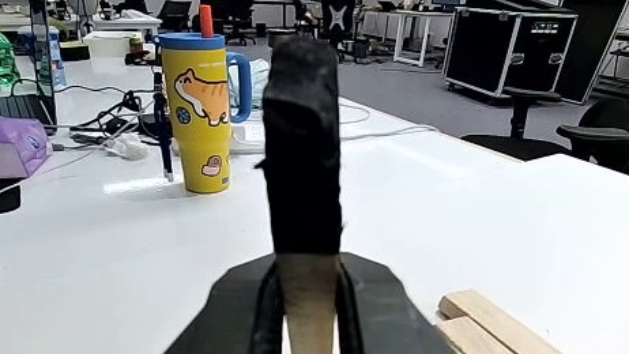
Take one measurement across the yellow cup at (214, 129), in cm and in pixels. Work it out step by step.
True span ≈ 20.4 cm
Edge pixels: (201, 37), (224, 189)
Span in the image = sqrt((224 - 201)^2 + (189 - 37)^2) = 154 px
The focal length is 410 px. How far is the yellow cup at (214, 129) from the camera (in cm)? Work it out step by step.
Depth = focal length * true span / span in the image = 410 * 20.4 / 154 = 54.3 cm
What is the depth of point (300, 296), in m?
0.087
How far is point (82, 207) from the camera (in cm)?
55.9
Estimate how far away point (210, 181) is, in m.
0.599
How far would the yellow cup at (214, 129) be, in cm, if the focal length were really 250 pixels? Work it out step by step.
Depth = focal length * true span / span in the image = 250 * 20.4 / 154 = 33.1 cm
